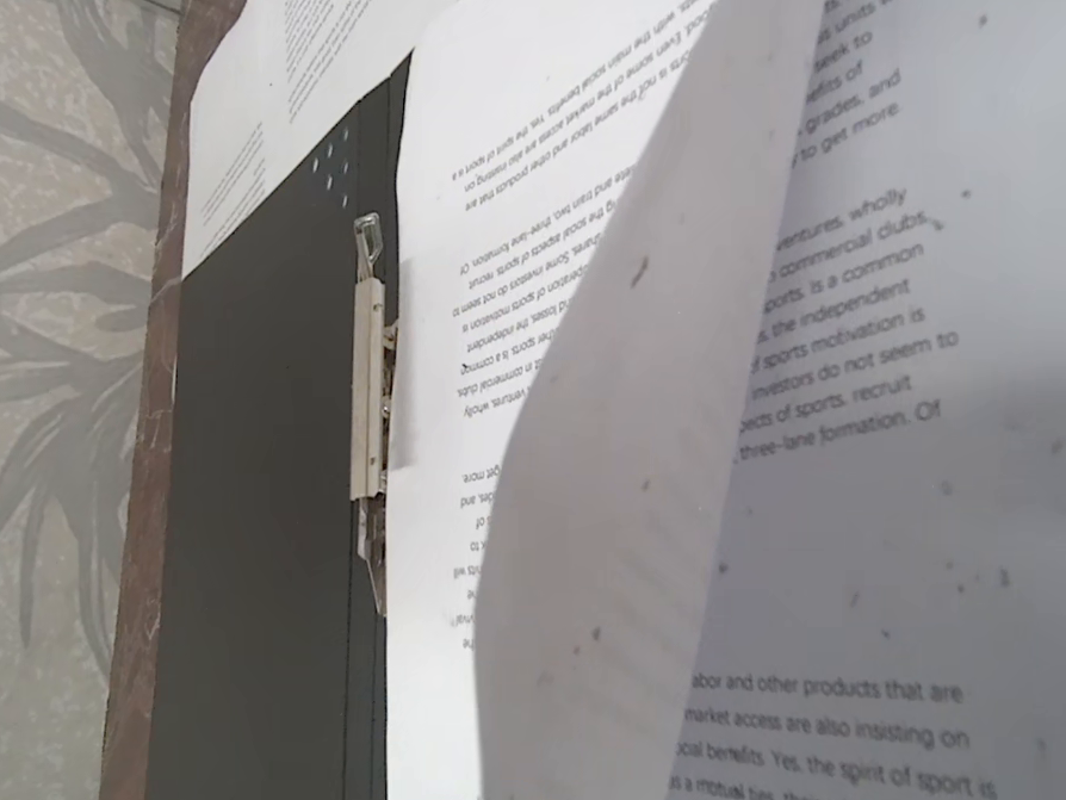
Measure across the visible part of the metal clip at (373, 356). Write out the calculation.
True size ≈ 12.1 cm
Opposite edges: (371, 577), (375, 216)
Apparent size = √((375 − 371)² + (577 − 216)²) = 361 px
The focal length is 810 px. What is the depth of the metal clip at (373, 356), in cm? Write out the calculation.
Depth = focal length × true size ÷ apparent size = 810 × 12.1 ÷ 361 = 27.1 cm
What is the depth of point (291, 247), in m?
0.385
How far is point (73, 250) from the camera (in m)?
0.670
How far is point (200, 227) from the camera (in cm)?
53.0
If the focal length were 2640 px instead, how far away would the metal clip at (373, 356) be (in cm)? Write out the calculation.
Depth = focal length × true size ÷ apparent size = 2640 × 12.1 ÷ 361 = 88.5 cm
